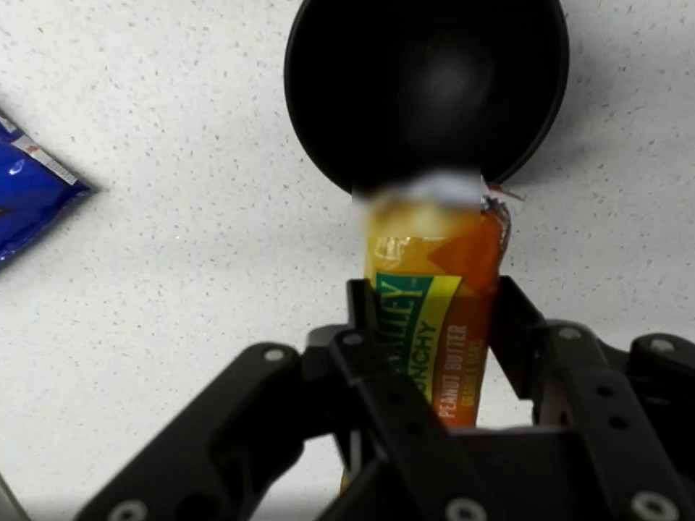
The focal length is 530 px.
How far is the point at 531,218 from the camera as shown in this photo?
0.331 metres

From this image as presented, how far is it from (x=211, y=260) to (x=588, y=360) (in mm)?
284

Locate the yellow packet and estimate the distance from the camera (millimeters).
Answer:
(445, 347), 160 millimeters

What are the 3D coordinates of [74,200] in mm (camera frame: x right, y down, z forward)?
(-176, -39, 336)

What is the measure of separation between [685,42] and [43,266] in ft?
1.356

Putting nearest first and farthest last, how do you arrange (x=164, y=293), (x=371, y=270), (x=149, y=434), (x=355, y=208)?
(x=371, y=270) → (x=355, y=208) → (x=164, y=293) → (x=149, y=434)

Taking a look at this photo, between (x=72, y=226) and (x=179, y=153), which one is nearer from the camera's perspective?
(x=179, y=153)

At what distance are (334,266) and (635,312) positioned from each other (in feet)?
0.679

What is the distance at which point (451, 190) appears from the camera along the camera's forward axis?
15.1cm

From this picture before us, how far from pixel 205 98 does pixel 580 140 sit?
0.215m

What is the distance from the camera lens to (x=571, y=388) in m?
0.098

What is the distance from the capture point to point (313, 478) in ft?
1.562

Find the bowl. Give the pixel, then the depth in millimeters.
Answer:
[423, 87], 270 millimeters

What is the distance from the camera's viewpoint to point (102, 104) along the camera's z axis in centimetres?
30.3

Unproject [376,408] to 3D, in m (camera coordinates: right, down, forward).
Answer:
(0.005, 0.026, 0.093)

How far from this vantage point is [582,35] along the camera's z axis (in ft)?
0.899

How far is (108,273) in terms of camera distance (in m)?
0.366

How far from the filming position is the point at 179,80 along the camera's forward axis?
0.294 metres

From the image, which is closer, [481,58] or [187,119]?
[481,58]
